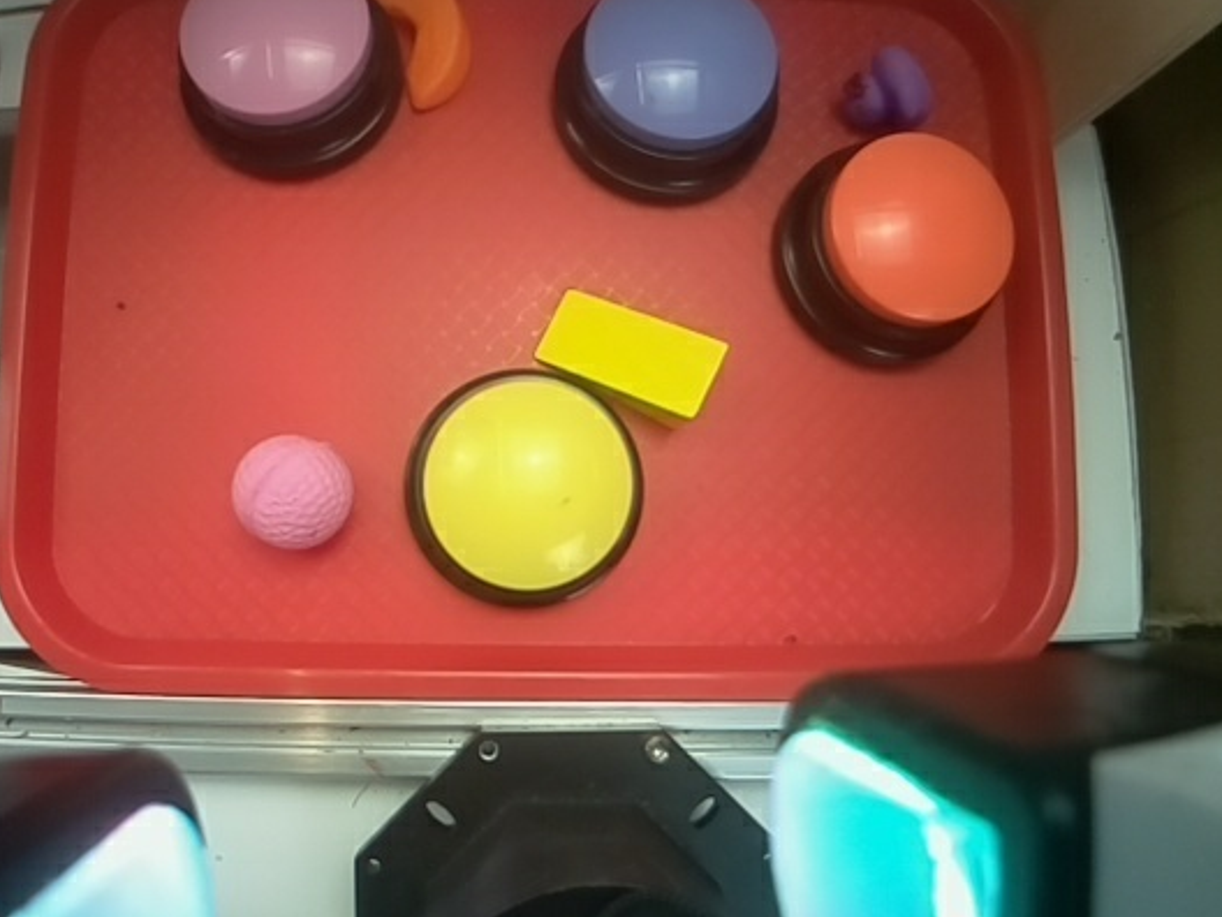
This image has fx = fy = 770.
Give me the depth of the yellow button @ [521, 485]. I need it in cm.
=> 25.5 cm
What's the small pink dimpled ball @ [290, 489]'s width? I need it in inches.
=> 1.6 in
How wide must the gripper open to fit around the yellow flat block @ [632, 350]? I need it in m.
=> 0.031 m
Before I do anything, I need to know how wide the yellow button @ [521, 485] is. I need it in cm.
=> 7.2 cm
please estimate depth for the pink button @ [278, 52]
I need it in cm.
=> 27.0 cm
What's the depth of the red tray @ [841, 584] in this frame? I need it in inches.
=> 11.6 in
